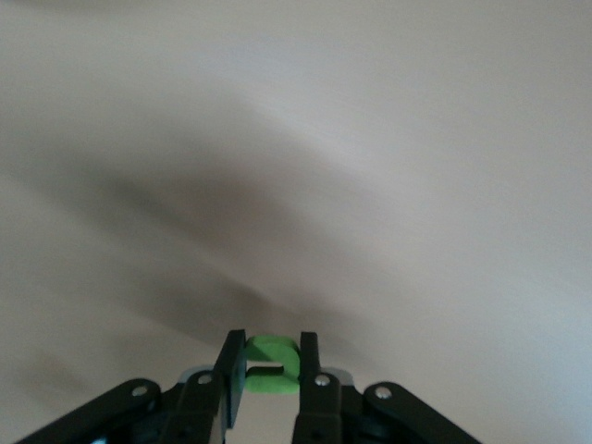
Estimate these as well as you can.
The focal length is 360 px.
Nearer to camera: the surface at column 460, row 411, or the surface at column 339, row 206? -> surface at column 339, row 206
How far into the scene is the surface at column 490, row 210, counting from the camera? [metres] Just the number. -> 0.174
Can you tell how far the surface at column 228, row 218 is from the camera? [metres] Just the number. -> 0.162
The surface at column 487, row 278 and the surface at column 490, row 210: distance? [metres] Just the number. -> 0.035
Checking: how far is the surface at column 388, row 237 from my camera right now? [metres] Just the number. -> 0.171
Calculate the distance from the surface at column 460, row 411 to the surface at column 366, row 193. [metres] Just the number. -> 0.132
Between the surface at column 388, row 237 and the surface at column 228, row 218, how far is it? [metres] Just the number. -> 0.075
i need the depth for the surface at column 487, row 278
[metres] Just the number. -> 0.180
